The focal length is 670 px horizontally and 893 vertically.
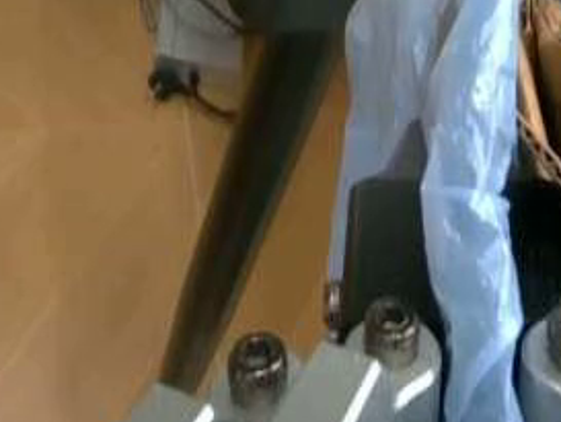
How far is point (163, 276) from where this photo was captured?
3.222 feet

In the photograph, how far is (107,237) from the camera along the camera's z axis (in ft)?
3.220

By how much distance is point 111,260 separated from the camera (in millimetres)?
973

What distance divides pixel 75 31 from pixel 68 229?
0.824ft

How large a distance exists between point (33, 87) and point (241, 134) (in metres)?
0.691

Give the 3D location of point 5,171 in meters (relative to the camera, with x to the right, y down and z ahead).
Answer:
(-0.367, -0.042, 0.979)

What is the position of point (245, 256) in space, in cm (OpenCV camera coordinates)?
(-2.2, 2.4, 50.0)

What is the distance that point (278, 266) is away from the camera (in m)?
1.025

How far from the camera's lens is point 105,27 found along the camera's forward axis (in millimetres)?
1095

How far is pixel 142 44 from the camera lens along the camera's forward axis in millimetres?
1103

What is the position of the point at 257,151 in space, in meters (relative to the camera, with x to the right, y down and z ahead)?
(-0.012, -0.029, 0.430)

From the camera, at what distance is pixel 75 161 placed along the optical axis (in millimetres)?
1008

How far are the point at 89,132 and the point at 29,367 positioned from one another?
26.6 centimetres

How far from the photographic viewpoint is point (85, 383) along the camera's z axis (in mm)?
909

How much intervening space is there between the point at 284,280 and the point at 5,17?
0.511m

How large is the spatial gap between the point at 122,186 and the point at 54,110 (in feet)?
0.426

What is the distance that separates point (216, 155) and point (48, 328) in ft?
0.990

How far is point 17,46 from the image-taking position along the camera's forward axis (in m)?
1.049
